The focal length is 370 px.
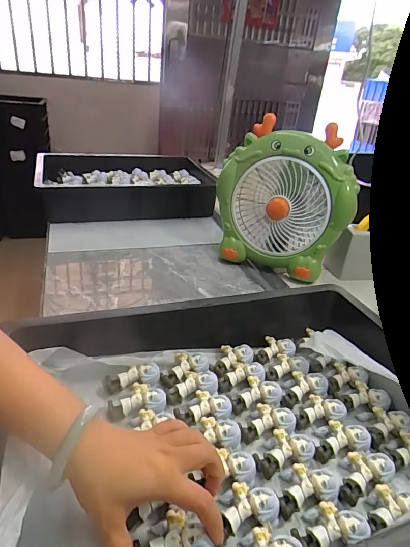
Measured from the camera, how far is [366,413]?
429 mm

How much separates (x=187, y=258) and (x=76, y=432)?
505mm

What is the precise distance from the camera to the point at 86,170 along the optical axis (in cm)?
105.6

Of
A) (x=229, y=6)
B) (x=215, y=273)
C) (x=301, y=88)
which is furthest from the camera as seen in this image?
(x=301, y=88)

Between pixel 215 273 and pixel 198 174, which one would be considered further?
pixel 198 174

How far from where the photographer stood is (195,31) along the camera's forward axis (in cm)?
207.2

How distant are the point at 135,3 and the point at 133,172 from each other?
5.472 feet

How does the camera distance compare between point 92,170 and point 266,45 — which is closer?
point 92,170

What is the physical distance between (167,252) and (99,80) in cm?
205.5

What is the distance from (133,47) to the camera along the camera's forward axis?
237.7 cm

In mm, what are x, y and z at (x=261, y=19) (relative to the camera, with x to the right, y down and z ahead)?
(319, -1440, 2104)

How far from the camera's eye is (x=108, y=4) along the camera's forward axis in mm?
2179

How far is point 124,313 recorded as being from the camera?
43.0 centimetres

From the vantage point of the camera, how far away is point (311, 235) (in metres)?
0.672

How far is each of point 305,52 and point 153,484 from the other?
99.36 inches

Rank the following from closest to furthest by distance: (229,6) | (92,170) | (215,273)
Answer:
(215,273) < (92,170) < (229,6)

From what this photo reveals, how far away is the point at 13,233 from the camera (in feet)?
7.877

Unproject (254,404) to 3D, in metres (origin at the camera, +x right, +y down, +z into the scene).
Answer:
(0.056, 0.150, 0.423)

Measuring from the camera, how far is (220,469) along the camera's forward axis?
1.024 ft

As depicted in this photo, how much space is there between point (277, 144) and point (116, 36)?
2217 millimetres

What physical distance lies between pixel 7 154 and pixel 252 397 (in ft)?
7.430

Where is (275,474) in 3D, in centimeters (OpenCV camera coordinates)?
(6.9, 19.6, 36.1)

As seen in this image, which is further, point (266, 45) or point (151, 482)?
point (266, 45)
